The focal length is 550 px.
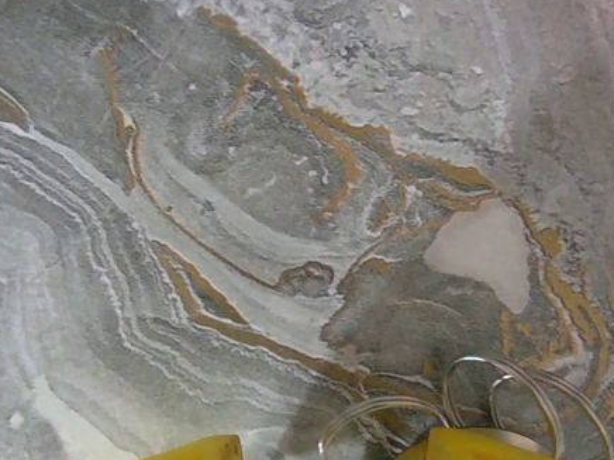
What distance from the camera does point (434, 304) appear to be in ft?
0.328

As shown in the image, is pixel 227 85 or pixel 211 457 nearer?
pixel 211 457

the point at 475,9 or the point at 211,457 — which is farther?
the point at 475,9

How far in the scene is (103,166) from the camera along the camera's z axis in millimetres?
100

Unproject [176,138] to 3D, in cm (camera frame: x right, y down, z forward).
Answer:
(-2.3, -1.6, 10.1)

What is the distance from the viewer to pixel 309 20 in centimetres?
10.3

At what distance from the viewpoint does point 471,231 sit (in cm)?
10.1

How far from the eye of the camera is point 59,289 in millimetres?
98

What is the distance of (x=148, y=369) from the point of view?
3.85 inches

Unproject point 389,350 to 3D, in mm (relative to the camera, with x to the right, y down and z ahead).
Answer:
(15, 22, 99)

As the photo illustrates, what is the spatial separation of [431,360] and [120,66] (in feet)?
0.255

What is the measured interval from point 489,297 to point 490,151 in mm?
27

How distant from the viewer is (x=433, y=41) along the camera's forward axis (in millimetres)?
103

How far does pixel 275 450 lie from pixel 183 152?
0.056 meters

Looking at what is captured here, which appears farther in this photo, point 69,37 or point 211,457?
point 69,37

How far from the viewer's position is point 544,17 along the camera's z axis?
0.104m

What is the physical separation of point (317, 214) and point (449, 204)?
2.5 cm

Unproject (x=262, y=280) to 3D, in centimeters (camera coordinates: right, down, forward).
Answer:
(-0.8, 0.9, 9.9)

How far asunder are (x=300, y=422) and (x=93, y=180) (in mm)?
57

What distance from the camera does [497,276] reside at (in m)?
0.101

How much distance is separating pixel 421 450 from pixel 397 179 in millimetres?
50
